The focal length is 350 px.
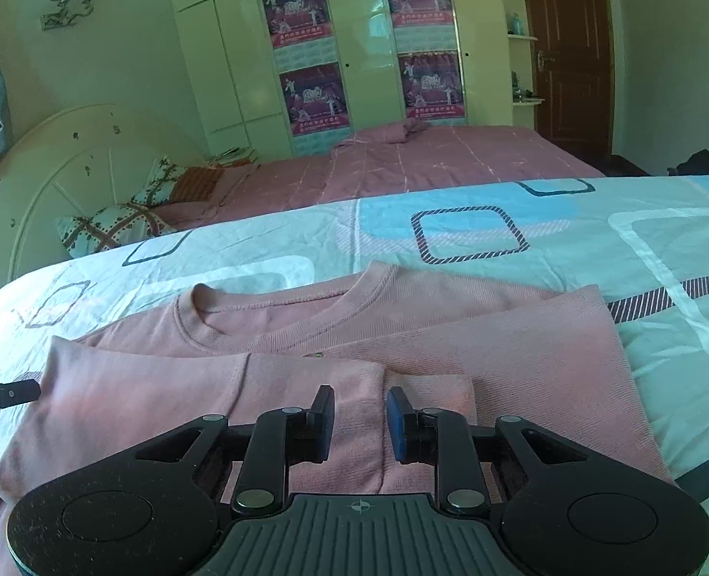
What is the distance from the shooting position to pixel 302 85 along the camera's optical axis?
6.613 feet

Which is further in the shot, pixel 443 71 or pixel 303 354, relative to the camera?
pixel 443 71

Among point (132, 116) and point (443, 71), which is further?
point (443, 71)

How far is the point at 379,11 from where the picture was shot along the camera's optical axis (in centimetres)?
171.2

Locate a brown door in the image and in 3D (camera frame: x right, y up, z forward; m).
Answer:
(568, 63), at (1.715, 1.868, 2.110)

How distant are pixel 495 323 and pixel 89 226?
1.367m

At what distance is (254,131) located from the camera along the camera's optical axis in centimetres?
219.9

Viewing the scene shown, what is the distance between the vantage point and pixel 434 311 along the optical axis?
252mm

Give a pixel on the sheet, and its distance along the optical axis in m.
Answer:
(577, 226), 0.320 m

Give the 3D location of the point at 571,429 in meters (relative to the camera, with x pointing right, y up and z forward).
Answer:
(0.116, -0.074, 0.156)

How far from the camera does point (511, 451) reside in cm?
7.0

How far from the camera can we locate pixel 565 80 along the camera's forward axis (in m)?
2.203

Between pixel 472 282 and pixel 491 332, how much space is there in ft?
0.188

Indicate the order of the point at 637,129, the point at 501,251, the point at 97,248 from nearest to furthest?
the point at 501,251 < the point at 97,248 < the point at 637,129

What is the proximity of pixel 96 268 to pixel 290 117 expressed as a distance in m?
1.986

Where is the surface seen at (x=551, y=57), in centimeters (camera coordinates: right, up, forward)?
(154.8, 187.4, 210.8)

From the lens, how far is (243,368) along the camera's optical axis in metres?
0.226

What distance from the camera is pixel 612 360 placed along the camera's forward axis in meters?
0.182

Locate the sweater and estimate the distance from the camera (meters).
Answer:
[457, 332], 0.230 meters

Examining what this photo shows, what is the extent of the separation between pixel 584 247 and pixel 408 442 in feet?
0.971
